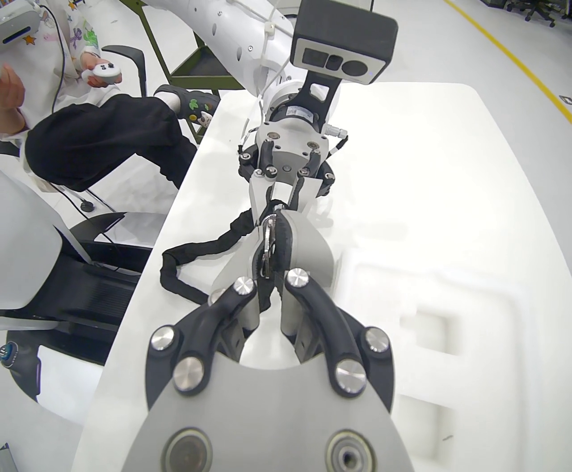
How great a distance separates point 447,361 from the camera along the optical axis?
0.639ft

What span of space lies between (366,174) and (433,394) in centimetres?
30.1

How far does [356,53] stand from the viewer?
130 millimetres

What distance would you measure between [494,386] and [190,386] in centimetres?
28.2

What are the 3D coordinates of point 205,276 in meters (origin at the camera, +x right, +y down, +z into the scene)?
(-0.106, 0.070, 0.312)

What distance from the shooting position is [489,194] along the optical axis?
307 mm

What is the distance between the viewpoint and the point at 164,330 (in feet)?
0.224

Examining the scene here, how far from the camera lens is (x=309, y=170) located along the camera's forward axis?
0.185 meters

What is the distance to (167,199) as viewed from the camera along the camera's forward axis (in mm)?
1074

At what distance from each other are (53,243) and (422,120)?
0.729 meters

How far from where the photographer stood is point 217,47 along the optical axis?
28.8 centimetres

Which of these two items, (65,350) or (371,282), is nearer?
(371,282)

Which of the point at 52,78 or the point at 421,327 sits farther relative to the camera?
the point at 52,78

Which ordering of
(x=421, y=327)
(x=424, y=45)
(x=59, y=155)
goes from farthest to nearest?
(x=424, y=45) > (x=59, y=155) > (x=421, y=327)

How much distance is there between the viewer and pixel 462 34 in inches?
69.81

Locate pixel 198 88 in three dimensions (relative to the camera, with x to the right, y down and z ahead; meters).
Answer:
(-0.327, -0.577, 0.861)

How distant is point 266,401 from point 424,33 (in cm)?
295.7
